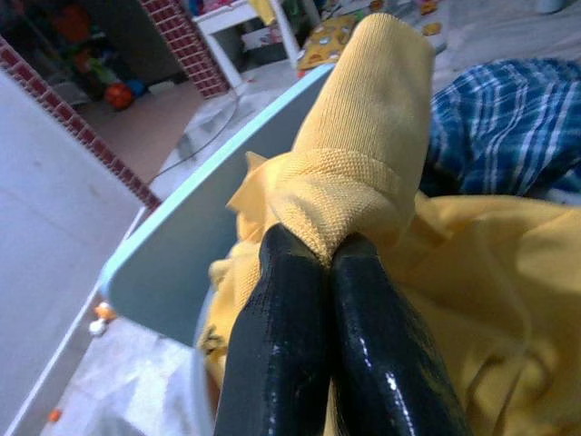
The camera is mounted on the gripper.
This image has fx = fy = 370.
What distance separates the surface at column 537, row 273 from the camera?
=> About 0.161 m from the camera.
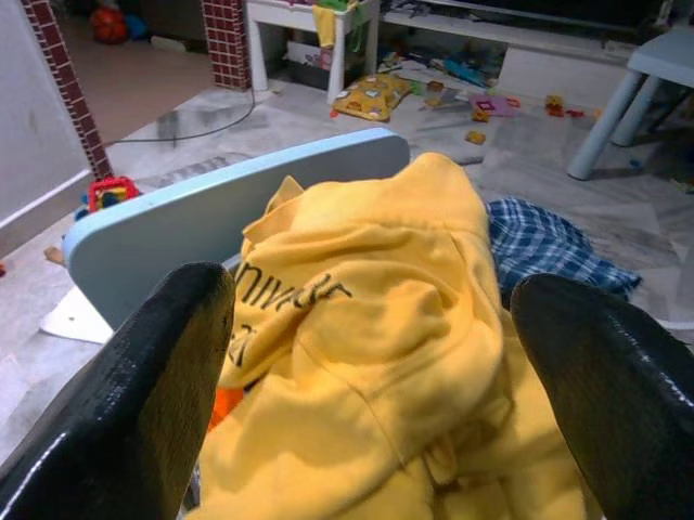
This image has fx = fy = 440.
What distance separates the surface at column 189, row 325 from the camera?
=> About 0.073 m from the camera.
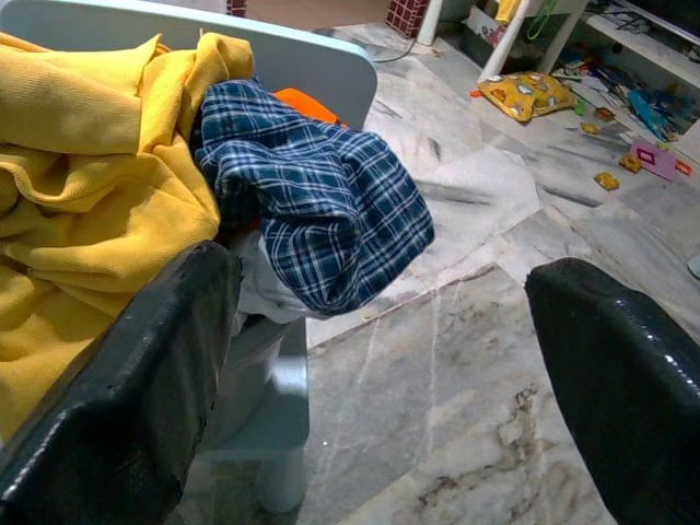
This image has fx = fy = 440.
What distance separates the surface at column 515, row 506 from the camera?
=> About 0.806 m from the camera.
